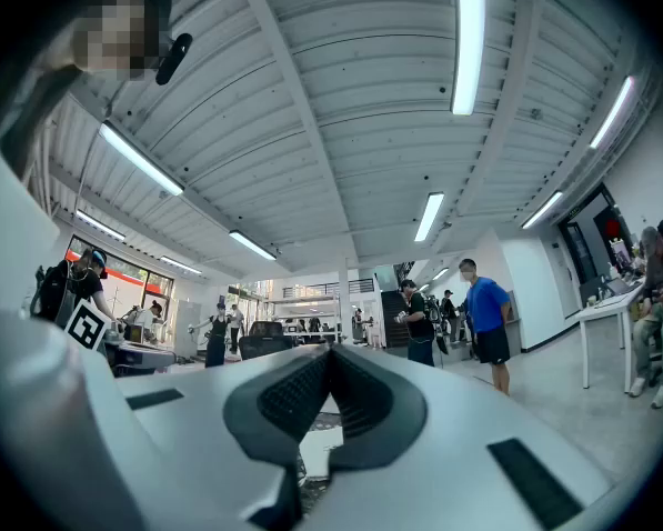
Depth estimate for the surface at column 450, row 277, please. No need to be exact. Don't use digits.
Four hundred sixty-three centimetres

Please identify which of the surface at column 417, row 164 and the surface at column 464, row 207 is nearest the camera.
The surface at column 417, row 164

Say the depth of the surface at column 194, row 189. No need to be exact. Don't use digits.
One hundred eighty-nine centimetres

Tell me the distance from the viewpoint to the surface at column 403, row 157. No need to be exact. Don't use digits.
One hundred seventy centimetres

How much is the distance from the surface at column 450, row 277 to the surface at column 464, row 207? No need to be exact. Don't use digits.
Three hundred seventeen centimetres

